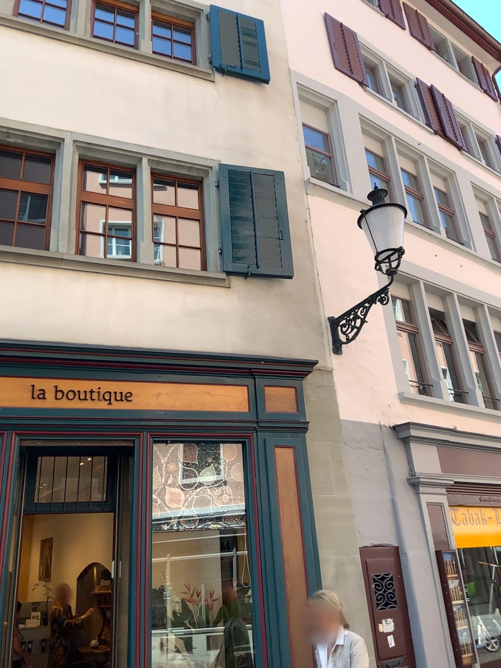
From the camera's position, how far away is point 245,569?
4688 mm

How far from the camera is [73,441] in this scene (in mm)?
4484

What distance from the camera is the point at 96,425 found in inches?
179

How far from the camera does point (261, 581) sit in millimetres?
4531

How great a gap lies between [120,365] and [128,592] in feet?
5.83

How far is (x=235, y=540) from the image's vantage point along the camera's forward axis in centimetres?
478

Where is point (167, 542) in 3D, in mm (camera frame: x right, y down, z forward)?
(-699, 1741, 4617)

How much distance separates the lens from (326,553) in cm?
490

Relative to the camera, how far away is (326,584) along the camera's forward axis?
4.80 m

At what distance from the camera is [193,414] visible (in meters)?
4.85

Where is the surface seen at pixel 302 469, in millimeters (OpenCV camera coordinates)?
(456, 1224, 4973)

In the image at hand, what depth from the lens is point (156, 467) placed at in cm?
466

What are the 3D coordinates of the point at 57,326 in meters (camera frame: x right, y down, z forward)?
(-1.65, -0.05, 4.73)

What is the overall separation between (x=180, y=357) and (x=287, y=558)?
6.29 ft
